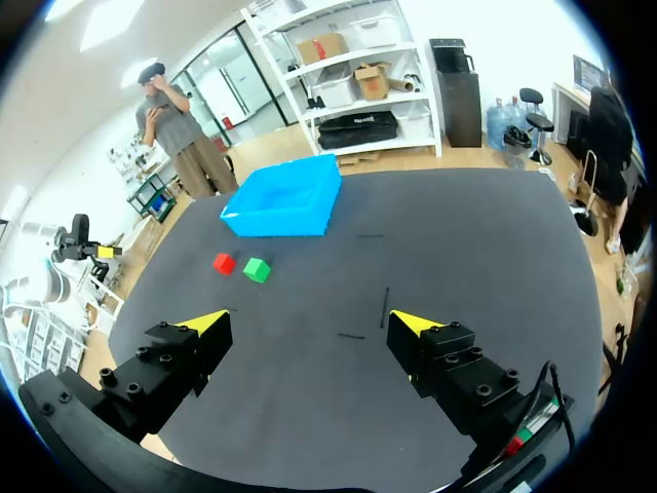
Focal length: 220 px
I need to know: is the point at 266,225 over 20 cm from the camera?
yes
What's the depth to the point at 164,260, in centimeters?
58.8 cm
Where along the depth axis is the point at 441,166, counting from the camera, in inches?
55.6 in
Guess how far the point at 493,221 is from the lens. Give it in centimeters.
26.3 cm
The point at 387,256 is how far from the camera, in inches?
12.2 in
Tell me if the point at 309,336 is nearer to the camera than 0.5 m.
yes
